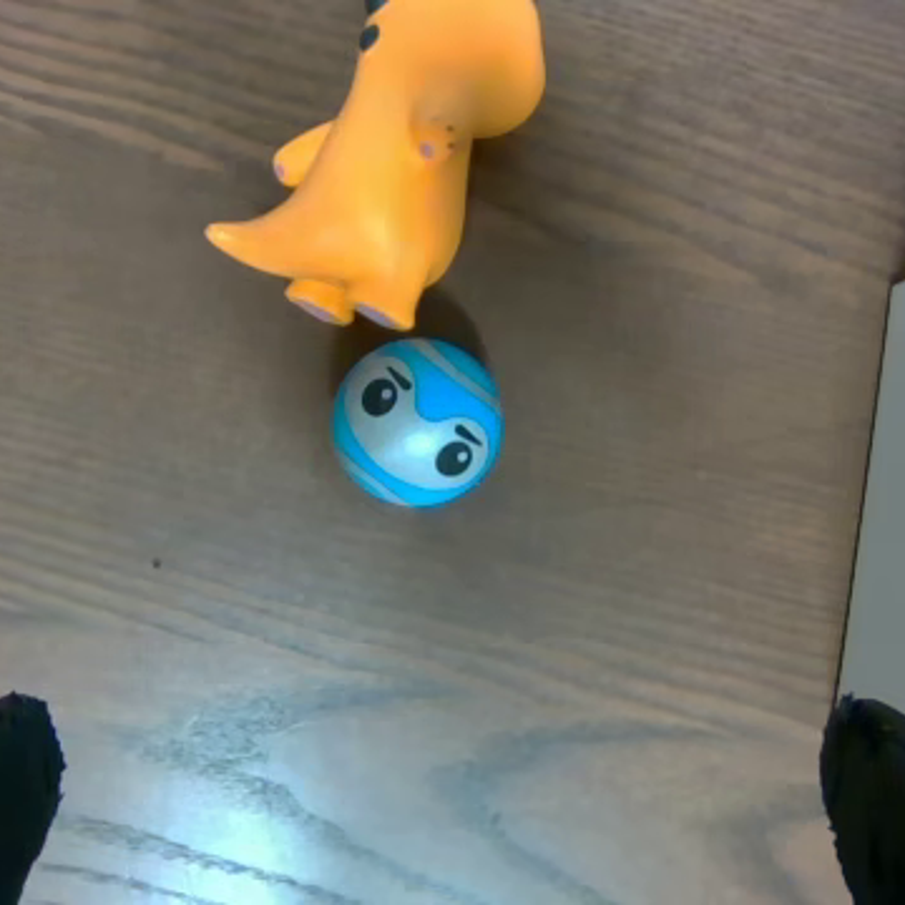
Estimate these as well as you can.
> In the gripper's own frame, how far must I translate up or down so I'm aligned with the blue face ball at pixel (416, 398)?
down by 2.6 cm
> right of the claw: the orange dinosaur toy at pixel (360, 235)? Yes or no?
no
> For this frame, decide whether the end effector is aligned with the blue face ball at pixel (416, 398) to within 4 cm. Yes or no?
yes
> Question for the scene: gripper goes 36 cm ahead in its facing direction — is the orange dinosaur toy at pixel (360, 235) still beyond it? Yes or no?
no
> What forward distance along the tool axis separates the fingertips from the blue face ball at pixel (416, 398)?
16.9 cm
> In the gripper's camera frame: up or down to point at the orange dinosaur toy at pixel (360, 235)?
up
